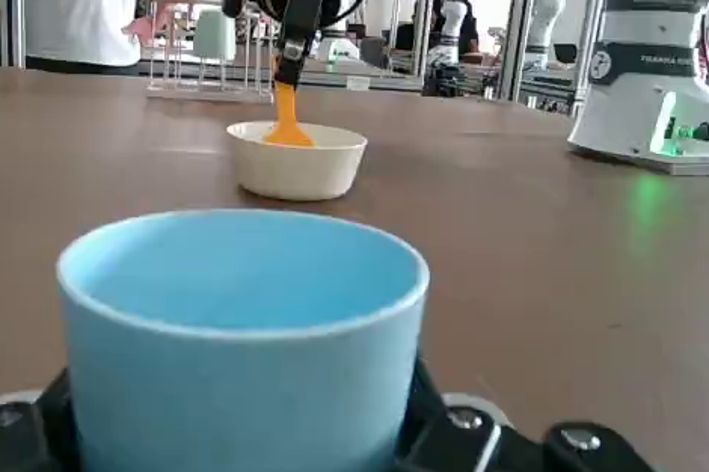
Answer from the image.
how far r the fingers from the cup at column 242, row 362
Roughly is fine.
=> The fingertips are 3 in from the cup at column 242, row 362.
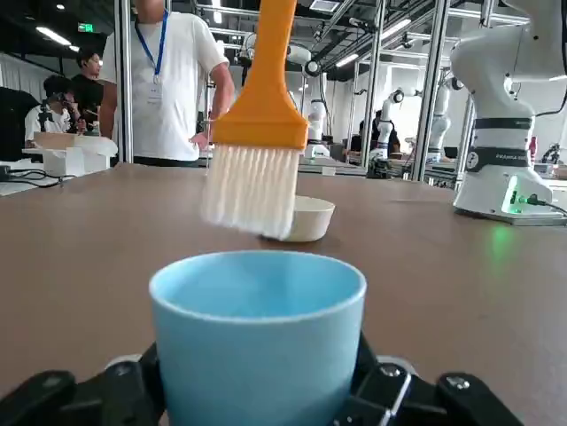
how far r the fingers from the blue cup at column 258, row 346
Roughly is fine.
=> The fingertips are 3 in from the blue cup at column 258, row 346.
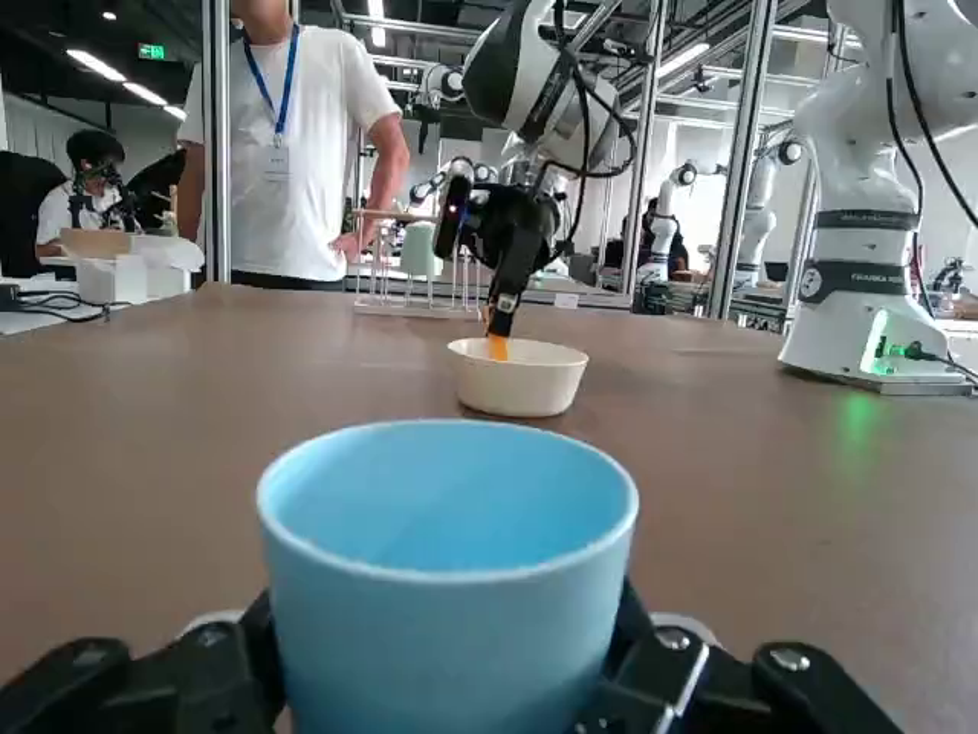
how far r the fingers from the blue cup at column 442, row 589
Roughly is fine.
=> The fingertips are 3 in from the blue cup at column 442, row 589.
